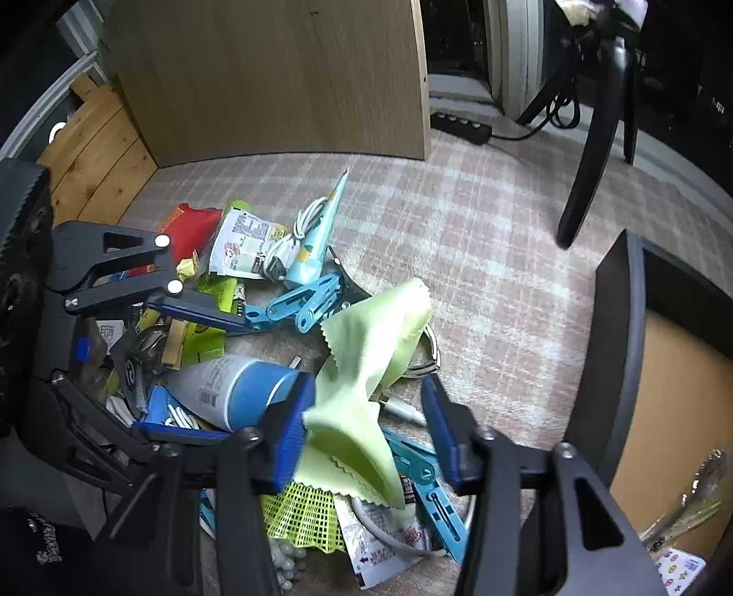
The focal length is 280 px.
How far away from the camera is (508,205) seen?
18.7 cm

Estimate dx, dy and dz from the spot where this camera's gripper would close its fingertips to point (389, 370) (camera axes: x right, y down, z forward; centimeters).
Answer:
(1.0, -0.5, 0.6)

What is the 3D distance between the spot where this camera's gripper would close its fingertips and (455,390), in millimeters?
53

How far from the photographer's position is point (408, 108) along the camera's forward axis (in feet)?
0.615

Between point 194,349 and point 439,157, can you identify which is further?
point 439,157

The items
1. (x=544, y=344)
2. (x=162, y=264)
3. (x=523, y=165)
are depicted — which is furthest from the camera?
(x=523, y=165)

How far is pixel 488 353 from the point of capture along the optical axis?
0.494ft

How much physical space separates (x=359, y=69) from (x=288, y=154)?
5.48 inches

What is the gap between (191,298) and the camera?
129 millimetres

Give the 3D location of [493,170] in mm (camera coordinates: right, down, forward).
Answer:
(108, -116, 204)

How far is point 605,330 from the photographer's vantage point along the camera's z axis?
0.379 ft

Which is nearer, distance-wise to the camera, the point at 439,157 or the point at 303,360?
the point at 303,360

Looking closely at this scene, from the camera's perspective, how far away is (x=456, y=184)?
206 mm

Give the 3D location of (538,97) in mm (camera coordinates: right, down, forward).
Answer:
(162, -196, 174)

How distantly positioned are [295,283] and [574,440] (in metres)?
0.189

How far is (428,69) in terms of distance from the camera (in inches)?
10.18

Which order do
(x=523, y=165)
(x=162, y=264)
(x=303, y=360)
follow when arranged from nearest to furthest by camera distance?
(x=162, y=264), (x=303, y=360), (x=523, y=165)

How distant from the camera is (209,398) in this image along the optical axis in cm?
13.2

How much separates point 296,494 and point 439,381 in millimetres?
78

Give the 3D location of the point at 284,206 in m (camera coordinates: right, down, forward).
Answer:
(-0.076, -0.092, 0.242)

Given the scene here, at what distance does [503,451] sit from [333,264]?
0.155 meters

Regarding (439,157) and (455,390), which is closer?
(455,390)

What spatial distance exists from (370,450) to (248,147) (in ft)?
1.177

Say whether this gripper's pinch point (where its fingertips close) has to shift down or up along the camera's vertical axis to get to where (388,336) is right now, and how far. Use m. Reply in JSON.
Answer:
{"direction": "up", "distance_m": 0.022}

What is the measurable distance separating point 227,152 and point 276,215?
189 mm

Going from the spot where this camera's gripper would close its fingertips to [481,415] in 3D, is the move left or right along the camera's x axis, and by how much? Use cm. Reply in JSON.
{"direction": "right", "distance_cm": 6.2}

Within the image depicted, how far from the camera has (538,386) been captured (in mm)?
135
